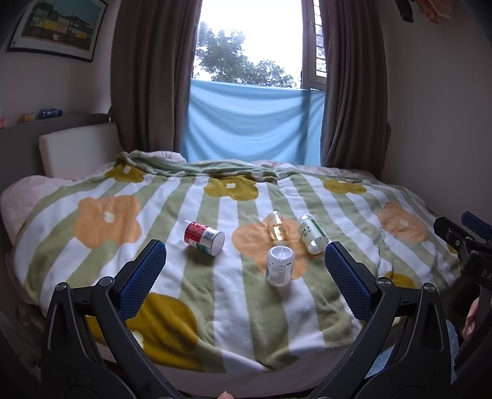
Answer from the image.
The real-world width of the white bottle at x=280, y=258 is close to 0.056 m.
